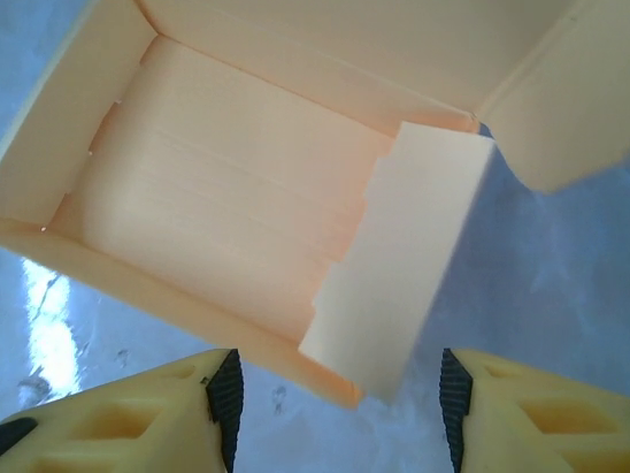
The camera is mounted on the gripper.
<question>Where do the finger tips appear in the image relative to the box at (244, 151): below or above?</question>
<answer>below</answer>
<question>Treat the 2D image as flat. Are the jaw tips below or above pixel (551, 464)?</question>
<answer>above</answer>
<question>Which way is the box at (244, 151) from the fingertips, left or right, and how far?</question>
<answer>0.048 m left</answer>
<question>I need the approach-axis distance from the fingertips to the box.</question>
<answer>0.146 m</answer>
